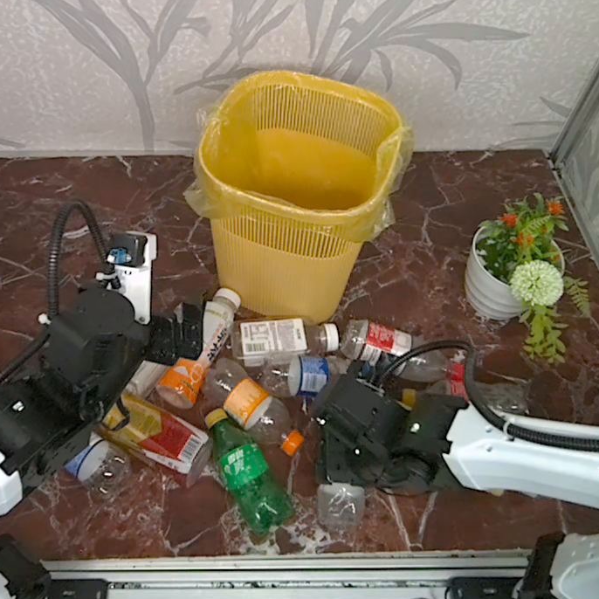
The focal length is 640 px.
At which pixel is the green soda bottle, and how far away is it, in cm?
(262, 500), 83.5 cm
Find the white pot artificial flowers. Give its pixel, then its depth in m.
(516, 261), 0.905 m
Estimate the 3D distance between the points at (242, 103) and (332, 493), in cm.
52.9
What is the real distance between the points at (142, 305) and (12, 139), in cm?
71.7
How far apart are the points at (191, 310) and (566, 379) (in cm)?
61.6
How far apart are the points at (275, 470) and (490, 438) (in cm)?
36.6
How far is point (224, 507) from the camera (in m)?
0.832
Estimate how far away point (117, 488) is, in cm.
83.3
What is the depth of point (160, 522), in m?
0.821
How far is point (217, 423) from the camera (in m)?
0.862
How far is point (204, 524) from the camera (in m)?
0.820
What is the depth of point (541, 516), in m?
0.825
